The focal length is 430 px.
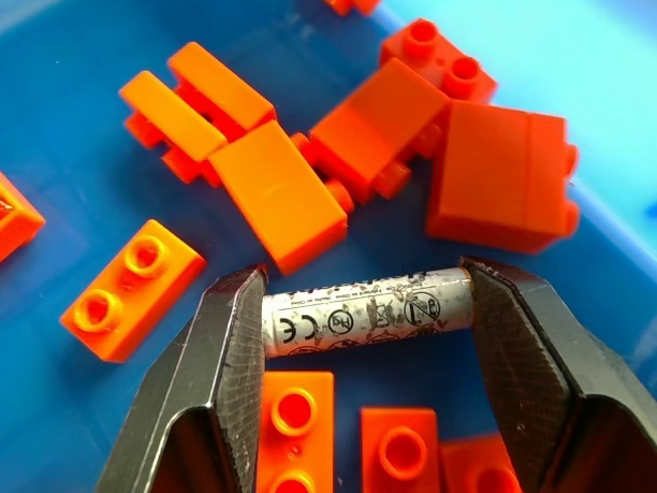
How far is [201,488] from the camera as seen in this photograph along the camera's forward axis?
0.202 feet

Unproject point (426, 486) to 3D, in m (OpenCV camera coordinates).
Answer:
(0.019, 0.047, 0.083)

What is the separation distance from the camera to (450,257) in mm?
106

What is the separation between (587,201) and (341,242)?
6.4 centimetres

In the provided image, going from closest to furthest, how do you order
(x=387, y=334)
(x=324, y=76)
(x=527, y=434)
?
(x=527, y=434) < (x=387, y=334) < (x=324, y=76)

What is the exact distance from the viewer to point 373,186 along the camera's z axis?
104mm

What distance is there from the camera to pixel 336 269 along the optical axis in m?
0.106

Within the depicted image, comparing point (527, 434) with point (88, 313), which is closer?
point (527, 434)

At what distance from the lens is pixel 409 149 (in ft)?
0.348

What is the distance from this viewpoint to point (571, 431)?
0.198 ft

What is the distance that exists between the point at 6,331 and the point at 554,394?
0.392 feet

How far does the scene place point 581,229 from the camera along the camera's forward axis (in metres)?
0.105

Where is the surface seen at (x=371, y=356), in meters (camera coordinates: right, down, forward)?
(0.010, 0.026, 0.099)

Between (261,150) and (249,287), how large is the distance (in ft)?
0.106

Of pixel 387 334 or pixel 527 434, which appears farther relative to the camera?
pixel 387 334

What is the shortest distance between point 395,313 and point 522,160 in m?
0.047

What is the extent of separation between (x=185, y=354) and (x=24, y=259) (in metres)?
0.071

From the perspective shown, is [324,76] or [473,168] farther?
[324,76]

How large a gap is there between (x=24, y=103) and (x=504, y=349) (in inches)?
5.83

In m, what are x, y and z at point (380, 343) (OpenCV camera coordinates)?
(0.012, 0.023, 0.100)

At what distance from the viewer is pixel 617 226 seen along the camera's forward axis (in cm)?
10.5

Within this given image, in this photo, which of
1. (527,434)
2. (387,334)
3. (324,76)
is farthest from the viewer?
(324,76)

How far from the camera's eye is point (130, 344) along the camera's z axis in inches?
3.79
